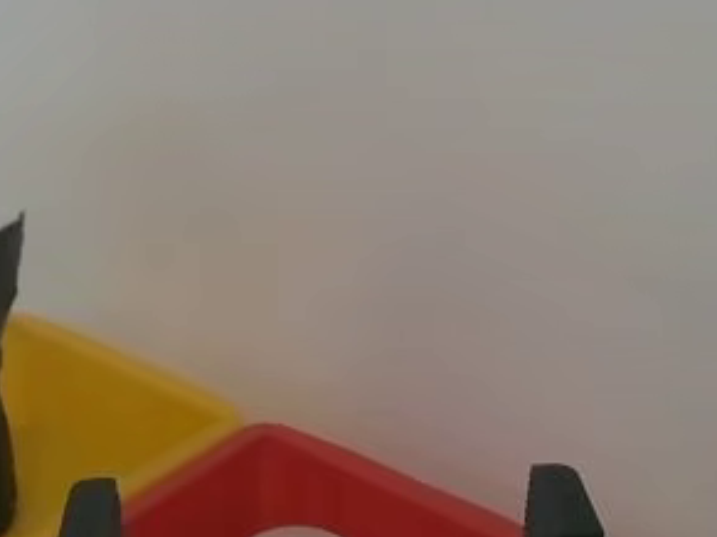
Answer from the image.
<question>Estimate how far from the lens the point at column 464, row 533 is.
A: 0.70m
B: 0.41m</question>
<answer>B</answer>
<question>The point at column 447, row 149 is how far from the camera?
A: 0.44m
B: 0.93m</question>
<answer>A</answer>
<question>What's the length of the vector from the point at column 447, row 149 to the point at column 237, row 387?
A: 0.07m
B: 0.04m
C: 0.12m
D: 0.21m</question>
<answer>D</answer>
<question>How much distance separates the camera from the point at column 351, row 471?
A: 0.44m
B: 0.20m</question>
<answer>A</answer>
